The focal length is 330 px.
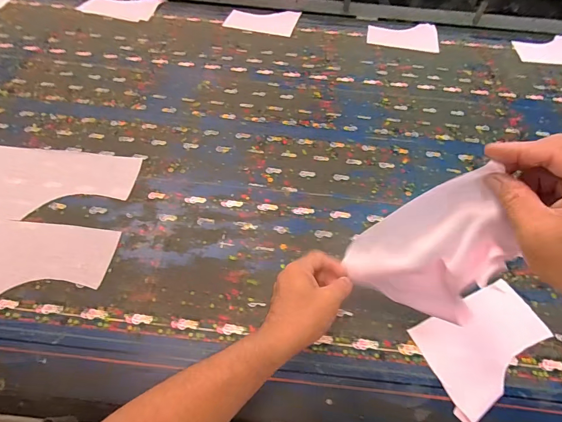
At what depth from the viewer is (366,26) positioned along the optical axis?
117.6cm

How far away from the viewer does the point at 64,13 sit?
1.143 meters

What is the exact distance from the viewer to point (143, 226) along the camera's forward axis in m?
0.657

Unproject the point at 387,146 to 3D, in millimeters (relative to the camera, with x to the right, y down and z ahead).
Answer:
(260, -156, 817)

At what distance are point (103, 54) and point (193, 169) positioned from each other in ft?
1.873

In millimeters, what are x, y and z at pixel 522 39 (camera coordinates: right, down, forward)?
(825, -584, 1162)

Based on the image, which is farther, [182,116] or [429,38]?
[429,38]

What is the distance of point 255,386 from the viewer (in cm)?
35.6

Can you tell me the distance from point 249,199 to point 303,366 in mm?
341

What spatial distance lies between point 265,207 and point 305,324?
0.359 metres

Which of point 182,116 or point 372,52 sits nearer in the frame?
point 182,116

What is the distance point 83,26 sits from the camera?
1.100 metres

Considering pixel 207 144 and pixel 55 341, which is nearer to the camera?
pixel 55 341

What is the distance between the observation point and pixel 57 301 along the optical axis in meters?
0.564

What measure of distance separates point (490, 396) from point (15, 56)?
56.14 inches

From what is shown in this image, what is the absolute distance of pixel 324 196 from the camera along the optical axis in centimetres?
72.2

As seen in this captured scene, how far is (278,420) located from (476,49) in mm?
1199

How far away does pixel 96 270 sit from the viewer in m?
0.593

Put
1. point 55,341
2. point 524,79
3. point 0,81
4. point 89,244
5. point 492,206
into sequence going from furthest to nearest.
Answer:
point 524,79 → point 0,81 → point 89,244 → point 55,341 → point 492,206

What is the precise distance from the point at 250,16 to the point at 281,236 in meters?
0.907

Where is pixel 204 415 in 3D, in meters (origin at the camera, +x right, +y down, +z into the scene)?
(-0.076, 0.204, 0.325)

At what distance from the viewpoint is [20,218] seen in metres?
0.645

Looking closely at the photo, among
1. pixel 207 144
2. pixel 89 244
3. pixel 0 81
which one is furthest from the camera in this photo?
pixel 0 81
